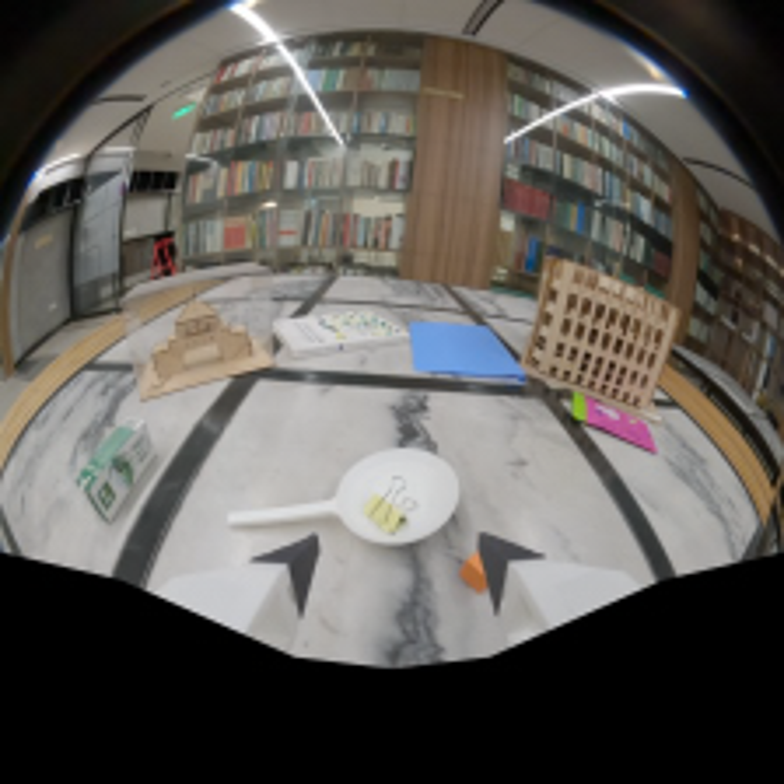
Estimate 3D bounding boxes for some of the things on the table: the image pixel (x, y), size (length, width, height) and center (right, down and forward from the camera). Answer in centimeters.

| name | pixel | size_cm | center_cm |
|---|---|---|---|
| white pan | [432, 481] | [21.6, 10.0, 3.9] | [-4.7, 9.9, 28.5] |

